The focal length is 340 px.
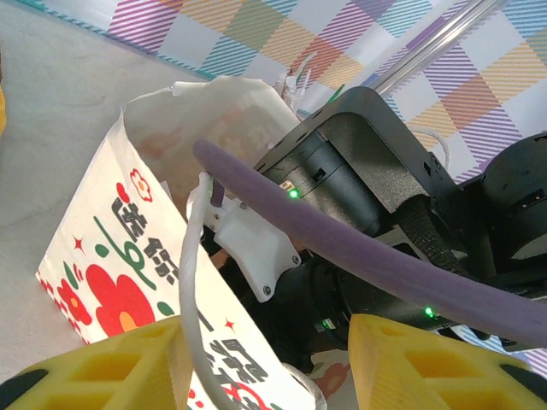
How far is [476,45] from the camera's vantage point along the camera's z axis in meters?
0.708

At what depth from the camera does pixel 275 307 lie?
0.697 feet

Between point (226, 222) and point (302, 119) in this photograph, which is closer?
point (226, 222)

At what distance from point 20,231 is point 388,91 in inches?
31.87

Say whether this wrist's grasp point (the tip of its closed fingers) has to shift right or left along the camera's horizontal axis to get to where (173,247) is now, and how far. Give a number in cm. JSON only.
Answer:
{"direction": "left", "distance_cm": 4.5}

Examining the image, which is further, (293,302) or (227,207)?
(227,207)

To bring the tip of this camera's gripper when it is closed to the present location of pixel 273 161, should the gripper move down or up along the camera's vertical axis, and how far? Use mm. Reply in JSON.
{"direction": "up", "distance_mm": 54}

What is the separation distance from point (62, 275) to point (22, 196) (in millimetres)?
138

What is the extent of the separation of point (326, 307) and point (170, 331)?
0.405 ft

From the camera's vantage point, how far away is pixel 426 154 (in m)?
0.158

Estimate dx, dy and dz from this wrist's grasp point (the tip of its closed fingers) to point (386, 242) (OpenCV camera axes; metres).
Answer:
(0.051, -0.019, 0.053)

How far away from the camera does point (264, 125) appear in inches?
9.58

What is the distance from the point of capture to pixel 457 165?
0.718 metres

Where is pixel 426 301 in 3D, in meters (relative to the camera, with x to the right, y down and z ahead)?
(0.031, 0.019, 0.066)

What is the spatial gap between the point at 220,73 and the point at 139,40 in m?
0.169

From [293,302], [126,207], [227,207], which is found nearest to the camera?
[126,207]

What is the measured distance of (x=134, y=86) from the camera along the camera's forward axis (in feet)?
1.728

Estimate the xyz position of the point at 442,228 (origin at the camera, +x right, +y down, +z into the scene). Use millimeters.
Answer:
(69, 9, 132)

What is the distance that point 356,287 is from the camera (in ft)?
0.564

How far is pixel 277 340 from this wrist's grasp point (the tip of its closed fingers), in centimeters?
12.7

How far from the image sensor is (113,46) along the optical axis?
1.766 ft

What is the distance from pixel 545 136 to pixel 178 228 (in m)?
0.169

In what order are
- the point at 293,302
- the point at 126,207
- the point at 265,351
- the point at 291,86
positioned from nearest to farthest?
the point at 265,351
the point at 126,207
the point at 293,302
the point at 291,86

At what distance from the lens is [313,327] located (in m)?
0.194

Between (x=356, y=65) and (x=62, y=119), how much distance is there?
0.633m

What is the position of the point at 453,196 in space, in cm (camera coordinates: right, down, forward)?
(8.6, -0.4, 15.6)

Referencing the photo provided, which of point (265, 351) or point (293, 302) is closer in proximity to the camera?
point (265, 351)
